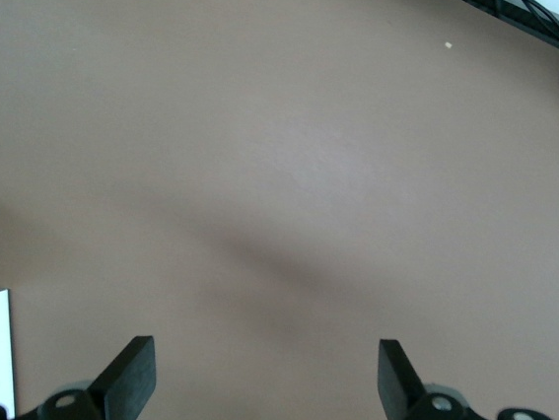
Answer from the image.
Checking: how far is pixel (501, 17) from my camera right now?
About 0.469m

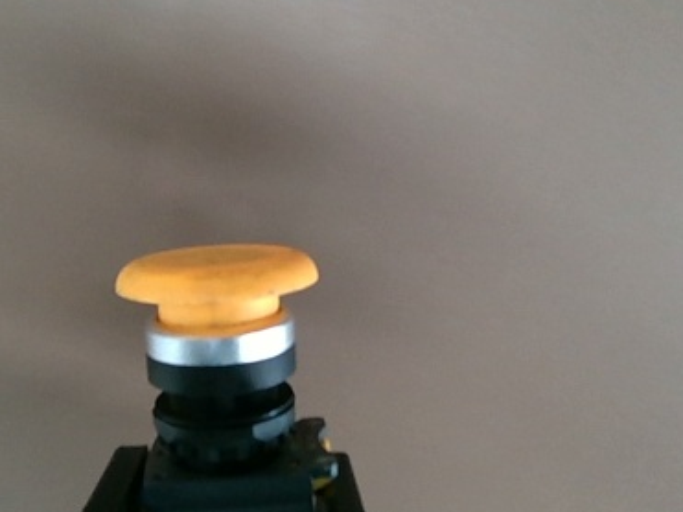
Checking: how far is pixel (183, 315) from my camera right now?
About 0.136m

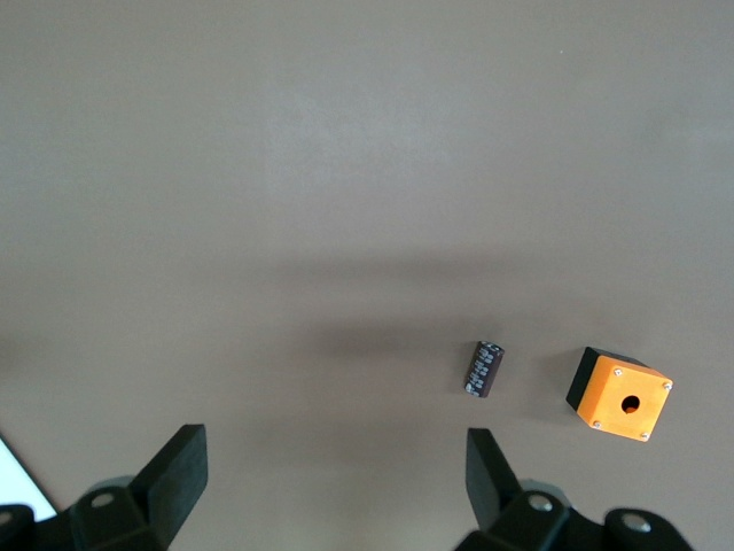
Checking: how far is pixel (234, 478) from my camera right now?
About 0.577m

